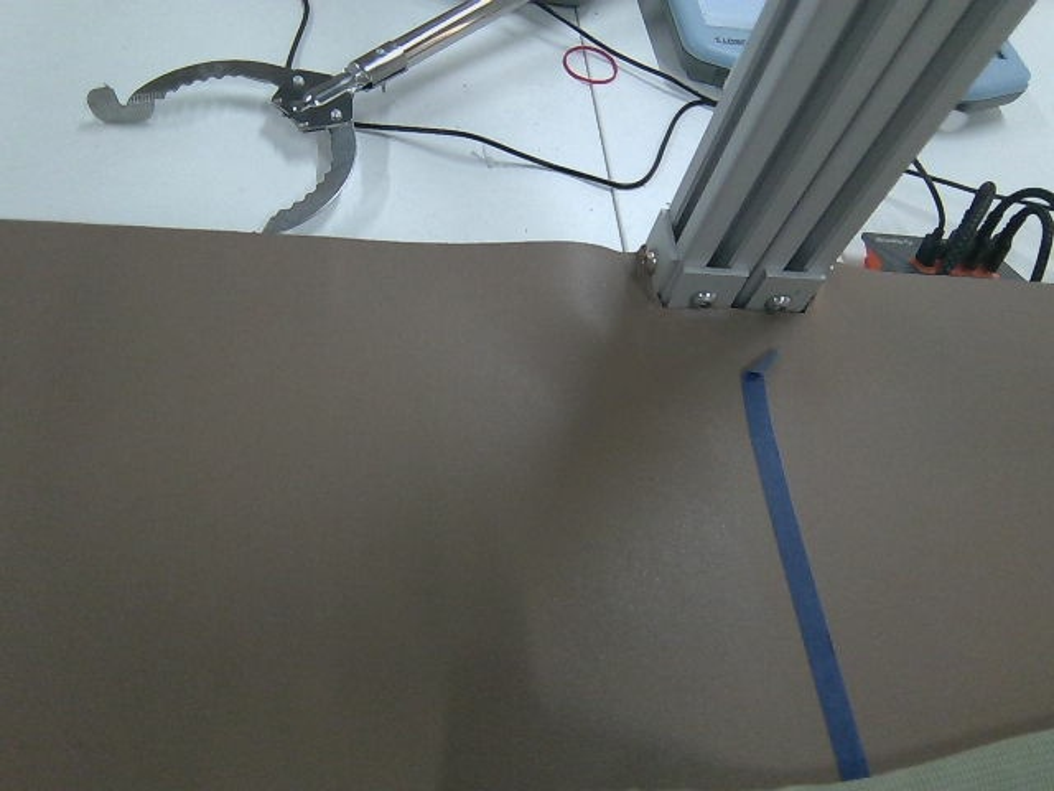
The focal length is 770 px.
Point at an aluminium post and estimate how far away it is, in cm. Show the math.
Location: (791, 163)
Edge pixels: (735, 68), (893, 186)
Span in the image = √((893 - 735)² + (186 - 68)²) = 197 px
Real span ≈ 6.9 cm
Depth = focal length × real span / span in the image = 770 × 6.9 / 197 = 27.0 cm
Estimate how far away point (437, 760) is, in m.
0.21
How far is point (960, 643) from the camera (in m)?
0.26
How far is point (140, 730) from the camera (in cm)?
19.9
